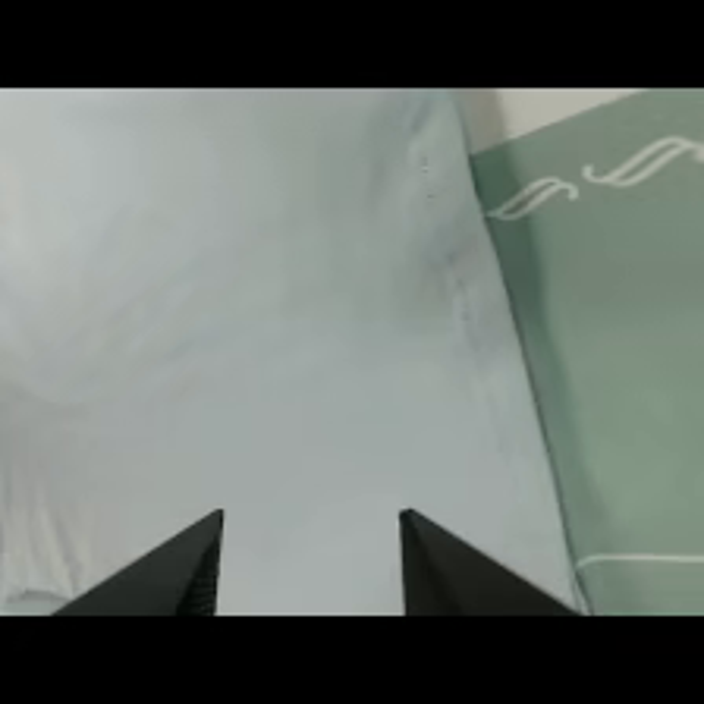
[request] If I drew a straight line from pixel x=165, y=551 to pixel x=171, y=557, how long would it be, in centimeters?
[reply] 0.5 cm.
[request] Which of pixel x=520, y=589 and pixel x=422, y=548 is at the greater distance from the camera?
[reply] Pixel x=422, y=548.
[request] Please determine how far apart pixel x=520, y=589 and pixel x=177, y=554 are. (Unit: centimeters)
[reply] 7.3 cm.
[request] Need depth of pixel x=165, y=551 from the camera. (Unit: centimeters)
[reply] 16.2 cm.
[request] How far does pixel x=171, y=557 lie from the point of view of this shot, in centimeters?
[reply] 15.7 cm.
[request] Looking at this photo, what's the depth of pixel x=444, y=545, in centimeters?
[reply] 16.6 cm.
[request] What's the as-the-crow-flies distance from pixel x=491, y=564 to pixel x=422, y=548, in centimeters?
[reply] 1.9 cm.
